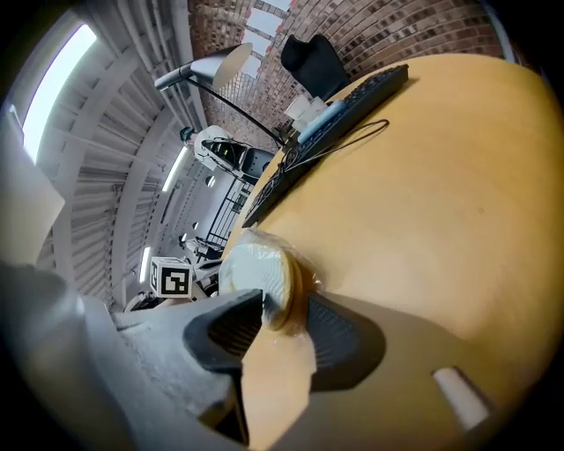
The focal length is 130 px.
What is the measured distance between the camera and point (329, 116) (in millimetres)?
162

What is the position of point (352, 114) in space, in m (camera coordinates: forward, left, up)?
(0.137, -0.095, 0.152)

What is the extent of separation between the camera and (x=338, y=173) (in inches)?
6.04

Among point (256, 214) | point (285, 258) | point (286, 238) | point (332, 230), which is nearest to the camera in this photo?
point (285, 258)

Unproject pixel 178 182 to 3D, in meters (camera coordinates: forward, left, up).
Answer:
(3.872, 3.713, 1.503)

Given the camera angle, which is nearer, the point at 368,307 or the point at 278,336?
the point at 368,307

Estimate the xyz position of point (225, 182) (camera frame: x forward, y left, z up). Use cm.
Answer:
(445.5, 209.8, 153.2)

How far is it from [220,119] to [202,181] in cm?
247.3

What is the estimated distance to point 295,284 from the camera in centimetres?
10.0

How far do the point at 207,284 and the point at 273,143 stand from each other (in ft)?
9.924

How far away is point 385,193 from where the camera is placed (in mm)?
91

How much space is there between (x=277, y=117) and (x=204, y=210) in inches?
151.84

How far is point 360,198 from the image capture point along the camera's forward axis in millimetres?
111

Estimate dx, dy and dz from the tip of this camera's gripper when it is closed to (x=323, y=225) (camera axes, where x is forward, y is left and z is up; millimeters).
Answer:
(33, -51, 53)

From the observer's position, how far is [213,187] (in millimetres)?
4336

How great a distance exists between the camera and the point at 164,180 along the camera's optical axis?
10.283ft

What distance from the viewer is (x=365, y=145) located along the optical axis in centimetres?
12.9

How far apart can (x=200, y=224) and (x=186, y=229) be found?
1.847ft

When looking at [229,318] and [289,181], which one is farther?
[289,181]

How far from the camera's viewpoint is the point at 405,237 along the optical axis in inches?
2.64

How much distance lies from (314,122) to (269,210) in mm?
203

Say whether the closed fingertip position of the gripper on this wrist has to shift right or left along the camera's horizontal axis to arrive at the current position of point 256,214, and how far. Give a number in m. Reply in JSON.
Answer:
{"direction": "left", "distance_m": 0.056}

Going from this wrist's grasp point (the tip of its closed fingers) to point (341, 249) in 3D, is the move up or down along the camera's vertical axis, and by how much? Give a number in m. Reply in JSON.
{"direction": "up", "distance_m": 0.032}

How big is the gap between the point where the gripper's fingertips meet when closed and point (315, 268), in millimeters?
41

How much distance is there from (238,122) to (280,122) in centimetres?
112.8

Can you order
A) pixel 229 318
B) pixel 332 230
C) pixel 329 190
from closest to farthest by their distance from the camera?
1. pixel 229 318
2. pixel 332 230
3. pixel 329 190

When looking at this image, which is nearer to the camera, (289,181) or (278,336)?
(278,336)
